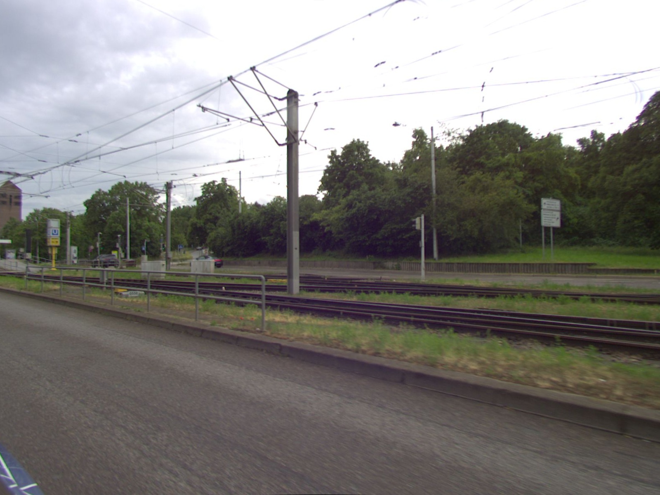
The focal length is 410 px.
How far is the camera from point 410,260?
1302 inches

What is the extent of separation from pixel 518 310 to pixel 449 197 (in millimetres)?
21737

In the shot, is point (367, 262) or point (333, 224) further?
point (333, 224)

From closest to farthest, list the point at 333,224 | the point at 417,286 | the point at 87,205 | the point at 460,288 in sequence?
the point at 460,288
the point at 417,286
the point at 333,224
the point at 87,205

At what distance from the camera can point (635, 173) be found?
97.8 ft

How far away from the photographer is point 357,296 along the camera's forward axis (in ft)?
45.3

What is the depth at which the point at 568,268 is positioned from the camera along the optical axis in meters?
24.4

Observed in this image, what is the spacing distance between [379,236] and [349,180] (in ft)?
52.2

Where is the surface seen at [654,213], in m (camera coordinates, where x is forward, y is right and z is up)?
(27.29, 21.15, 2.18)

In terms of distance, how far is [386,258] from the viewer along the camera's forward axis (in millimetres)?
36039

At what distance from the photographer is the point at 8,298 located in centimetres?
1483

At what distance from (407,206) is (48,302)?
2581 centimetres

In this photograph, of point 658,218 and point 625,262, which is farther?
point 658,218

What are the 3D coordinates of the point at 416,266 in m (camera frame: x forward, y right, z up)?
(30.86, 6.48, -1.39)

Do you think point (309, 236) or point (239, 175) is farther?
point (239, 175)

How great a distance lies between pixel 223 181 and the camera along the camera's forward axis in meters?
61.7

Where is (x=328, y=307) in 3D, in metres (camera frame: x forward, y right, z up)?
(10.43, -0.05, -1.49)

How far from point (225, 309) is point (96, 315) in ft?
10.3

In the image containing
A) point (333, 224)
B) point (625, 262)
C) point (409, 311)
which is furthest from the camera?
point (333, 224)

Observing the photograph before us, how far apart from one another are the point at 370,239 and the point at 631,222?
18.8 metres

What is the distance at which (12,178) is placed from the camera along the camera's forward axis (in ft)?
94.1

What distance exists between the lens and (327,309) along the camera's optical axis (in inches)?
409

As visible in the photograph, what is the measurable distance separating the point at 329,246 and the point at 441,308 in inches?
1165
